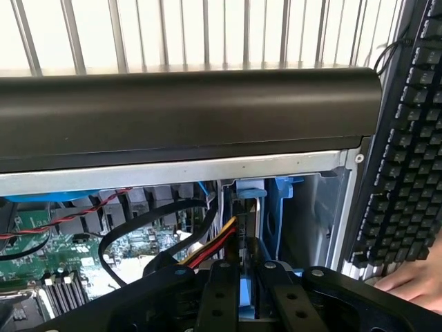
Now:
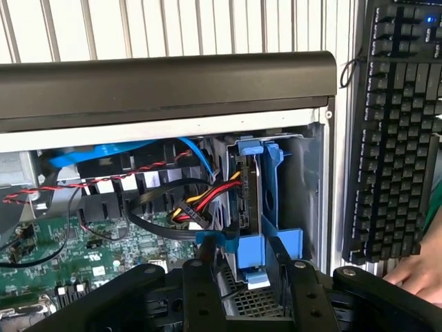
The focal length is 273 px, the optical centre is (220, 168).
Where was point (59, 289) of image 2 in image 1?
[46, 280]
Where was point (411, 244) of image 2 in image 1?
[420, 249]
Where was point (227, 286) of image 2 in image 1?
hidden
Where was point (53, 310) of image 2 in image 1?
[43, 295]
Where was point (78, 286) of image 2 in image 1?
[65, 278]
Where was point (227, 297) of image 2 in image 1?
hidden
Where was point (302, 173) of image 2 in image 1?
[312, 201]
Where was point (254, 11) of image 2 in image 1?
out of view
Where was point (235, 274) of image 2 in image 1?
hidden
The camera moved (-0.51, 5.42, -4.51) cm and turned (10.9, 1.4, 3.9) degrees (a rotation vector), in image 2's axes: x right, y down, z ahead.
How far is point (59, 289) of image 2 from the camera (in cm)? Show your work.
Match in image 1: (46, 280)
Lens distortion: small
Corrected for the turn = (46, 280) rotated by (-10.9, -1.4, -3.9) degrees = (27, 363)
Parallax in y = 363 - 289 = 74 px
Pixels from centre = 363 - 168 = 195 px
Depth = (focal length · move down - pixels from centre · move ahead) / parallax = (273 · 5.42 - 195 · (-4.51)) / 74 = (1479.66 - (-879.45)) / 74 = 2359.11 / 74 = 31.9 cm
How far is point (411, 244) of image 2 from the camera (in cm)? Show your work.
Match in image 1: (420, 249)
Lens distortion: small
Corrected for the turn = (420, 249) rotated by (-10.9, -1.4, -3.9) degrees = (431, 293)
Parallax in y = 293 - 244 = 49 px
Pixels from centre = 293 - 168 = 125 px
Depth = (focal length · move down - pixels from centre · move ahead) / parallax = (273 · 5.42 - 125 · (-4.51)) / 49 = (1479.66 - (-563.75)) / 49 = 2043.41 / 49 = 41.7 cm
